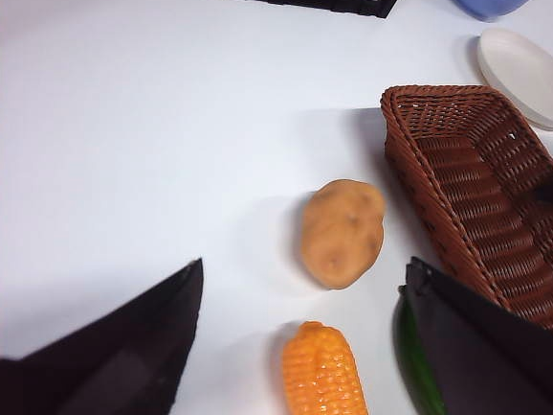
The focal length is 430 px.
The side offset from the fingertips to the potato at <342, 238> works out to 1.0 inches right.
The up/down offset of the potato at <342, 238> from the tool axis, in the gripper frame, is 3.0 inches down.
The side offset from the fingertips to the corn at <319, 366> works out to 0.3 inches right.
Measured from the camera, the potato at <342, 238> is 12.5 inches away.
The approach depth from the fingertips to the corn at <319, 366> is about 3.6 inches.
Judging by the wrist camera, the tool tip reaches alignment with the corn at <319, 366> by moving down.
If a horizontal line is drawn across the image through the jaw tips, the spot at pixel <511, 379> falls below it.
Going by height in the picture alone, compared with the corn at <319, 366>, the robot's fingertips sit higher.
